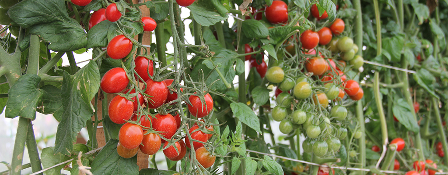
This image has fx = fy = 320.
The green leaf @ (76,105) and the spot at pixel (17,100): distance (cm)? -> Just about 6cm.
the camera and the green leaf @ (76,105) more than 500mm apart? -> no
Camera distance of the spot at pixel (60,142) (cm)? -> 33cm from the camera.
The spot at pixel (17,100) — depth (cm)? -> Roughly 33cm from the viewpoint.
